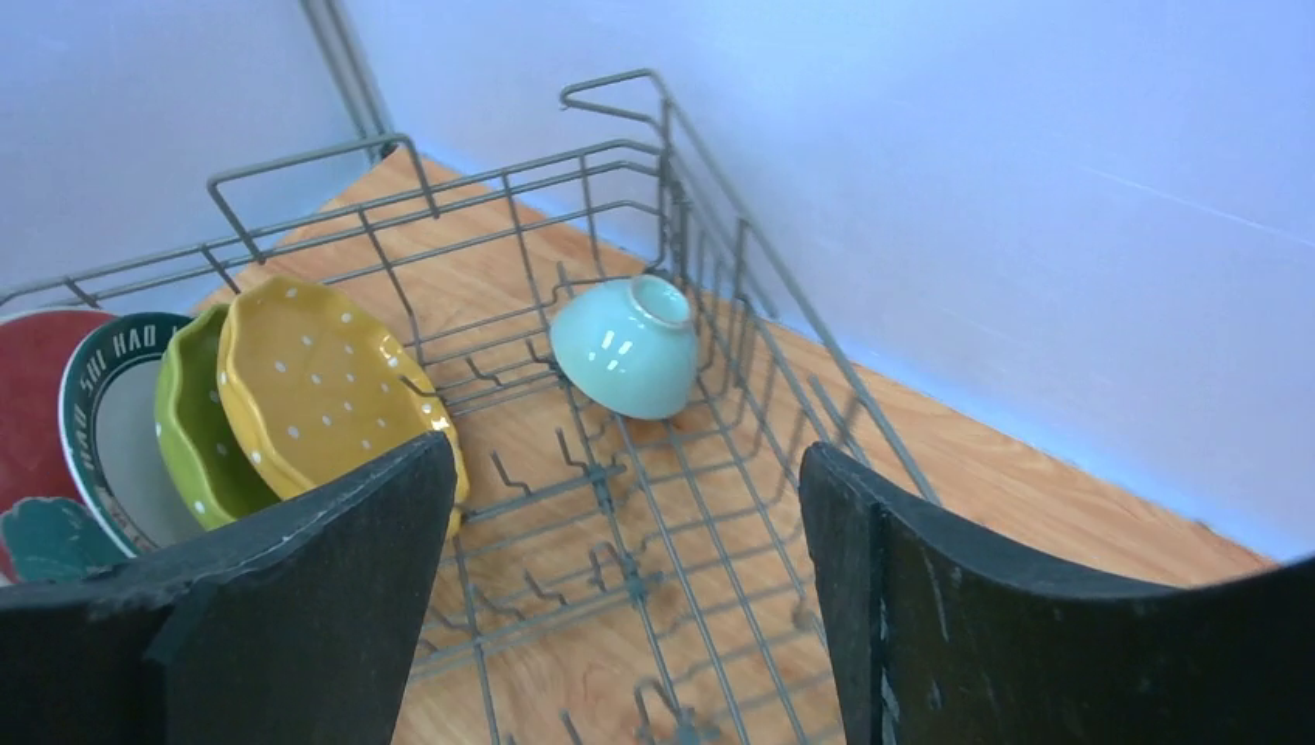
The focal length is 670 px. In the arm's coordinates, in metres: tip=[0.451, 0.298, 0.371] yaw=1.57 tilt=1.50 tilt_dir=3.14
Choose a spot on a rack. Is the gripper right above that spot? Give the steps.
Rack: pixel (664, 503)
Where the gripper would land: (651, 710)
Gap right in the picture ≈ 0.011 m
Gap up in the picture ≈ 0.145 m
Picture right, in the arm's axes = (cos(yaw), sin(yaw)) = (cos(1.57), sin(1.57)) = (0.001, 1.000)
Picture up, in the arm's axes = (-sin(yaw), cos(yaw)) = (-1.000, 0.001)
Move = gap right × picture right + gap up × picture up = 0.011 × (0.001, 1.000) + 0.145 × (-1.000, 0.001) = (-0.145, 0.011) m
New position = tip + move = (0.451, 0.298) + (-0.145, 0.011) = (0.306, 0.309) m
Distance to move = √((-0.145)² + 0.011²) = 0.145 m
Lined up (within 0.02 m)? 0.145 ≥ 0.02, so no
